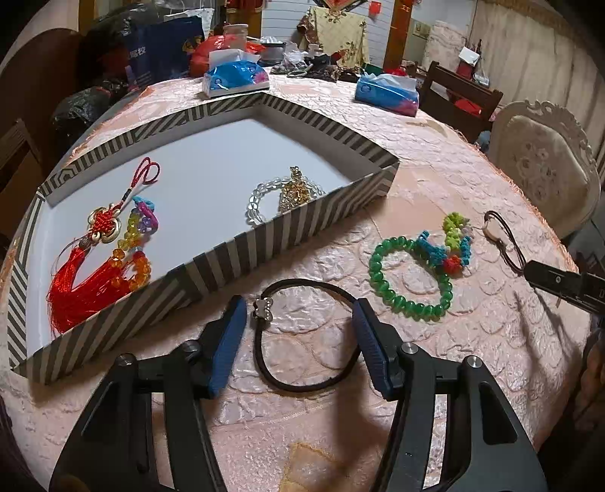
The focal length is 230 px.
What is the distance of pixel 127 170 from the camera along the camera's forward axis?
0.200m

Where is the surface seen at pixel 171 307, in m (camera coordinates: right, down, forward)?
(-0.069, 0.032, 0.110)

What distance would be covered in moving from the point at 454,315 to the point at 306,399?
0.111 m

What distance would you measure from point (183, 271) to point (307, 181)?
0.133 metres

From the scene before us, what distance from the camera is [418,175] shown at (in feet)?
0.762

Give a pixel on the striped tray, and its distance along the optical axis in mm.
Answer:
(265, 242), 127 mm

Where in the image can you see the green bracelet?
[410,280]

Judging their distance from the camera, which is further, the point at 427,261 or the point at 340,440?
the point at 427,261

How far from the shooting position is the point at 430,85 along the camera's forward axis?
742 millimetres

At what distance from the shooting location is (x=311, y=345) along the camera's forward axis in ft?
0.379

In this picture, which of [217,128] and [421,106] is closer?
[217,128]

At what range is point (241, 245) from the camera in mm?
114

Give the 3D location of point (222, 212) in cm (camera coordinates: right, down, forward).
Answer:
(-5.8, -2.7, 16.9)

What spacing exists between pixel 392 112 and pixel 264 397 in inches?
19.64

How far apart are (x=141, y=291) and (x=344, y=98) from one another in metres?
0.491

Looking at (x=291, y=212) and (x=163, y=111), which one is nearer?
(x=291, y=212)

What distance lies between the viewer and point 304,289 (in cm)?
13.5

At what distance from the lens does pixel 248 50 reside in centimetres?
51.8

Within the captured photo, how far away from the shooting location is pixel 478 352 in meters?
0.111
